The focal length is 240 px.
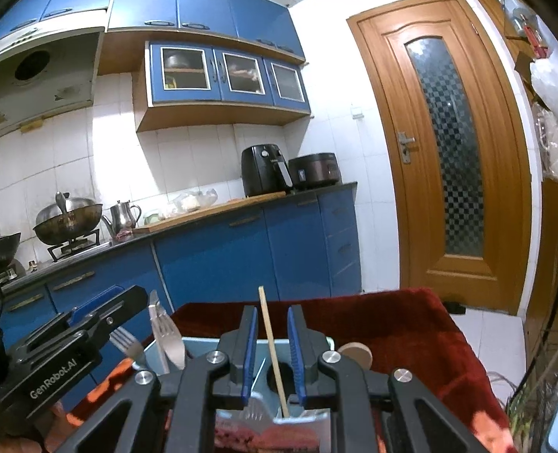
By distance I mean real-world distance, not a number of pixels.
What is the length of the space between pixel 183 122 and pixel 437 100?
1405mm

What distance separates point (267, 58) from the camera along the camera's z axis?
124.8 centimetres

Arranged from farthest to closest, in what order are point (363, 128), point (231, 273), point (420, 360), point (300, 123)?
1. point (300, 123)
2. point (363, 128)
3. point (231, 273)
4. point (420, 360)

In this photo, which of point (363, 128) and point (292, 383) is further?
point (363, 128)

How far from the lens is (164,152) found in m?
1.150

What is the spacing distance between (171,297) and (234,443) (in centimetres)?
62.8

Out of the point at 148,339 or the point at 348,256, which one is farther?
the point at 348,256

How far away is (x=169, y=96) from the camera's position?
864 millimetres

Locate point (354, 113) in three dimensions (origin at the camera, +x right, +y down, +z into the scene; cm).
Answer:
(47.8, -72.2, 133.1)

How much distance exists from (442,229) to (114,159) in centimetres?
180.0

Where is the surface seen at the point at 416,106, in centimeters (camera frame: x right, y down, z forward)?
(76.7, -69.6, 104.8)

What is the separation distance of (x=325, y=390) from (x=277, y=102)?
58.57 inches

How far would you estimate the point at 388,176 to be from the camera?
1.300 m

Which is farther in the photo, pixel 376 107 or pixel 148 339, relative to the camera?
pixel 376 107

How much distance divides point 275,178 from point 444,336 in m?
1.108

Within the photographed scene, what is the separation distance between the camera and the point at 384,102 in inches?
45.91

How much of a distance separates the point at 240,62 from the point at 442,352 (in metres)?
1.494

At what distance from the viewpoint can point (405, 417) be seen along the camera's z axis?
43 millimetres

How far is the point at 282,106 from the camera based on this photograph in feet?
4.361

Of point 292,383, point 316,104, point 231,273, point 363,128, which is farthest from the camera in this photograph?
point 316,104

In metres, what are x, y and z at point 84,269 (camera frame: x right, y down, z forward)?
(-0.556, 0.107, 0.502)

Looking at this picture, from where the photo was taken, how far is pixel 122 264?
1.936ft

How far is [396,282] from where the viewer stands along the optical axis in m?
1.408
